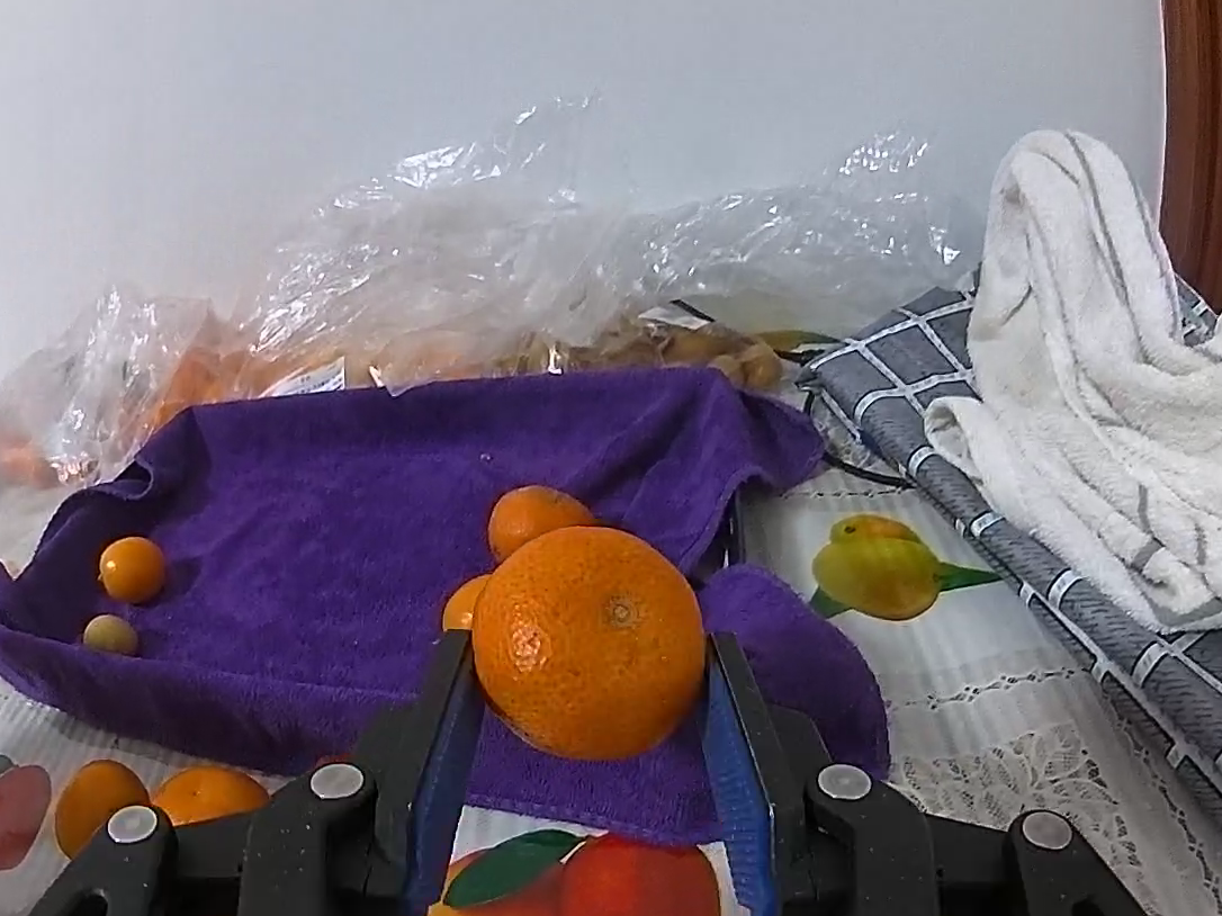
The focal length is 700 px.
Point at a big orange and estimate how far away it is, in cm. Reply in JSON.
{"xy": [587, 643], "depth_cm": 10.0}
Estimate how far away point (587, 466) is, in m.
0.30
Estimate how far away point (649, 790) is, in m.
0.17
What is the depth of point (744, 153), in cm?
39.4
